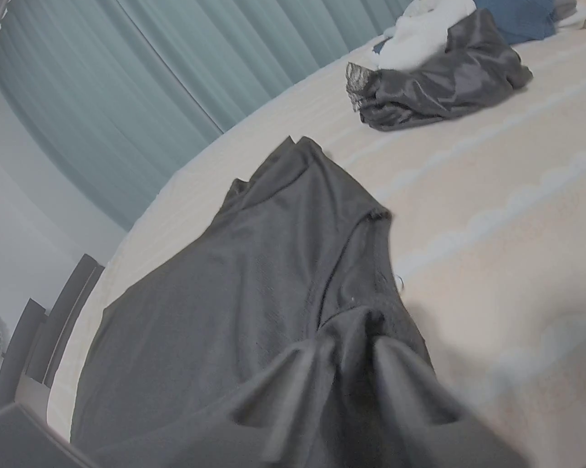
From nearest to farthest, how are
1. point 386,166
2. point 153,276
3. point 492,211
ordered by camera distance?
point 492,211
point 386,166
point 153,276

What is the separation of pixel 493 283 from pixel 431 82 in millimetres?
214

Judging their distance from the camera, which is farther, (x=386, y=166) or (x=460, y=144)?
(x=386, y=166)

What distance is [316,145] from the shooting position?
26.2cm

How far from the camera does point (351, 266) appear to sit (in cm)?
14.5

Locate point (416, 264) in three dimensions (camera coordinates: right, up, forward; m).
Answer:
(0.072, -0.019, 0.126)

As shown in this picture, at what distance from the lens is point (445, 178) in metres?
0.148

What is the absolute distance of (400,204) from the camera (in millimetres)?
162

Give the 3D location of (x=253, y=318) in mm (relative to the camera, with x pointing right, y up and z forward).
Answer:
(-29, -60, 166)

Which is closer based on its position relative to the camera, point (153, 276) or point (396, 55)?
point (396, 55)

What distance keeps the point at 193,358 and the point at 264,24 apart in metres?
1.534

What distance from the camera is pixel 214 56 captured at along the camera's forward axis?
1.186 m

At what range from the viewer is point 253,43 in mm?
1127

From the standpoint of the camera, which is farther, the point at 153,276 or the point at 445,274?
the point at 153,276

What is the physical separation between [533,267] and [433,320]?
0.059 metres

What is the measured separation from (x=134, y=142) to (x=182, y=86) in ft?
2.022

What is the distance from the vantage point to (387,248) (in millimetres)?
144

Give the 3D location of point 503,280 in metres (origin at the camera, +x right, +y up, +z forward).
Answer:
(0.102, -0.025, 0.087)

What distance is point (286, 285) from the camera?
16.9 cm

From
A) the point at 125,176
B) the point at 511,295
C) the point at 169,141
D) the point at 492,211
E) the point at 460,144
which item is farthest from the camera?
the point at 125,176

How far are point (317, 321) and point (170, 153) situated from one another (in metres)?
1.897

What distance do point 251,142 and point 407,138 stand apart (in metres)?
0.488

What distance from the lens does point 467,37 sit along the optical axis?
153 millimetres
